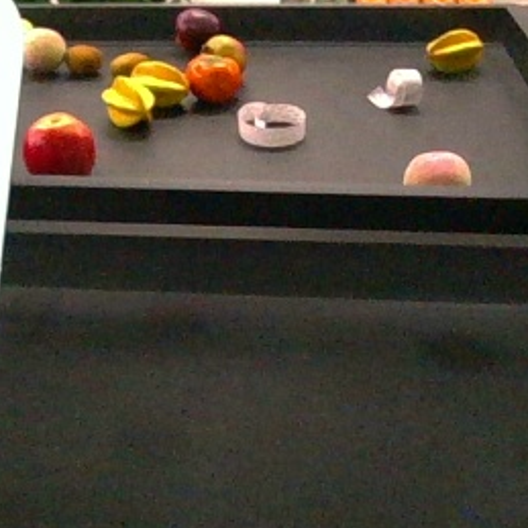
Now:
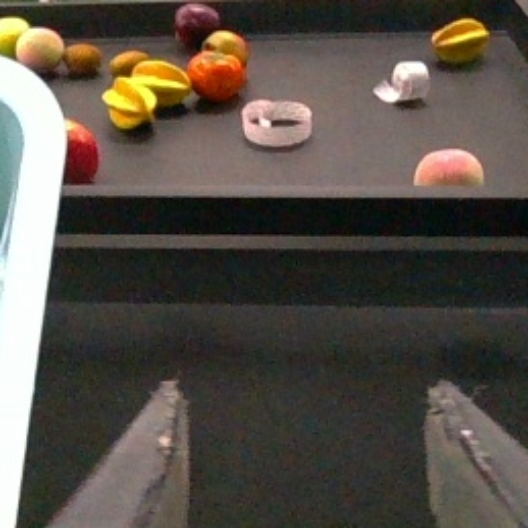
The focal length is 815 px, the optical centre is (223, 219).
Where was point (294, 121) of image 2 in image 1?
[288, 123]
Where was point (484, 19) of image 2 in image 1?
[479, 31]
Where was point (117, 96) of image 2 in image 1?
[116, 95]
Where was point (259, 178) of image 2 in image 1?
[252, 174]
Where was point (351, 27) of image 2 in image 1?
[349, 36]
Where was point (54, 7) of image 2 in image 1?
[56, 9]
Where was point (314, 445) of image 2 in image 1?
[296, 427]
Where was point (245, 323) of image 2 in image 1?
[233, 311]
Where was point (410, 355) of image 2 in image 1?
[393, 345]
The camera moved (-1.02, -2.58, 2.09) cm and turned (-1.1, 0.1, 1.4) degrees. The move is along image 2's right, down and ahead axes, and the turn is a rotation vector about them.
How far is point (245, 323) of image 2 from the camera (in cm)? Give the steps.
Same point in image 1: (233, 311)
Lens distortion: small
With the camera's turn undone = (233, 311) rotated by (1.1, -0.1, -1.4) degrees = (234, 295)
Parallax in y = 295 - 323 = -28 px
Pixels from centre = 295 - 219 = 76 px
Depth = (focal length · move down - pixels from centre · move ahead) / parallax = (815 · (-2.58) - 76 · 2.09) / (-28) = (-2102.7 - 158.84) / (-28) = -2261.54 / (-28) = 80.8 cm
